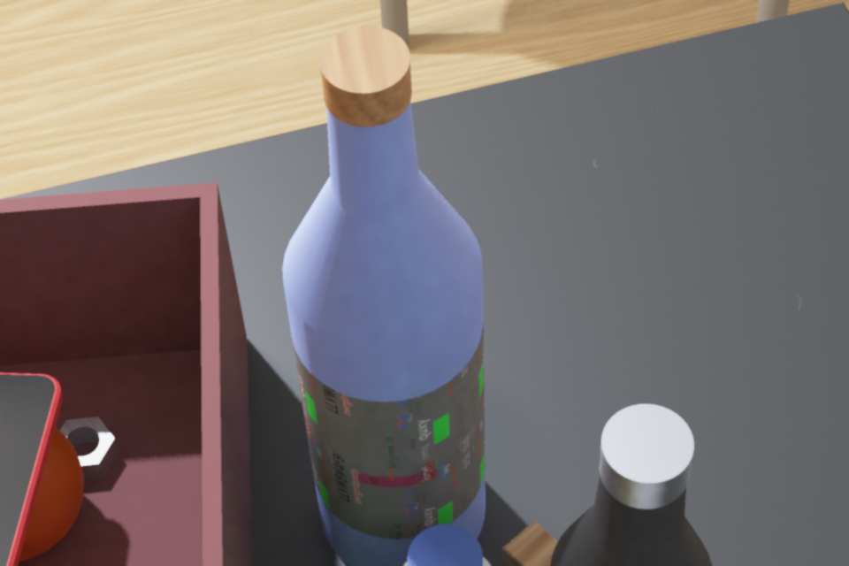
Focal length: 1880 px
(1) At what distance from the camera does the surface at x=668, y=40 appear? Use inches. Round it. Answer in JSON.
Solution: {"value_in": 78}
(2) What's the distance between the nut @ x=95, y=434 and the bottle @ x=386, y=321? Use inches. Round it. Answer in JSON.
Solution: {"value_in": 10}
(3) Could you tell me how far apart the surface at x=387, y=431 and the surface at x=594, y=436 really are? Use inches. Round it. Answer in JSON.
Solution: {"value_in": 7}
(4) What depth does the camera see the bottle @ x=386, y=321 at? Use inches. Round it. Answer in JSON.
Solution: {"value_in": 27}
